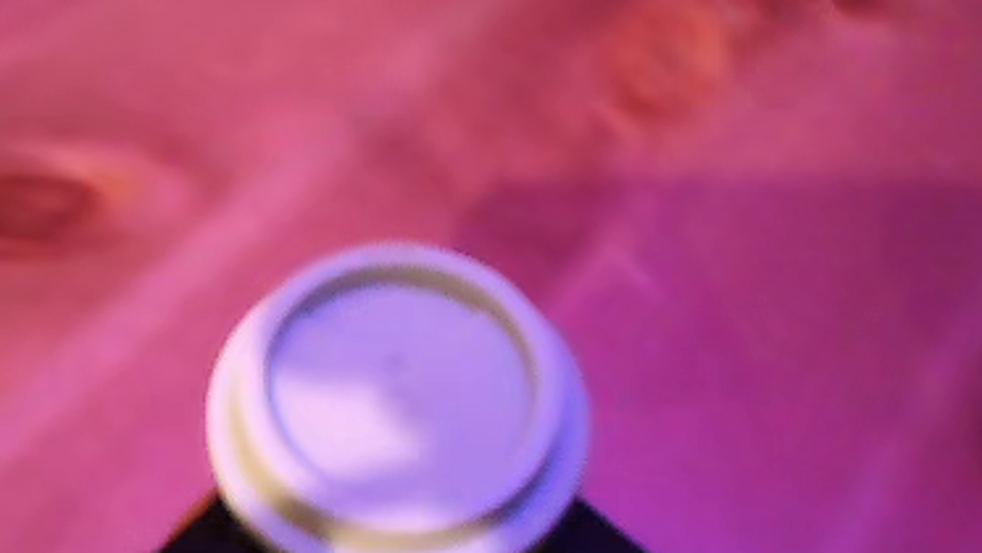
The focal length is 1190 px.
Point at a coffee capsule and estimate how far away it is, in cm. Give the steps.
Location: (396, 406)
Edge pixels: (272, 549), (525, 296)
Size in pixels = √((525 − 272)² + (549 − 296)²) = 358 px
Actual size ≈ 3.4 cm
Depth = focal length × actual size ÷ size in pixels = 1190 × 3.4 ÷ 358 = 11.3 cm
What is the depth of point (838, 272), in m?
0.175
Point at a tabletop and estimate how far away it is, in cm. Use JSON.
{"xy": [19, 1], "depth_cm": 19.9}
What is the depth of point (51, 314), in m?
0.162
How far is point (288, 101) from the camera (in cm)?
18.8
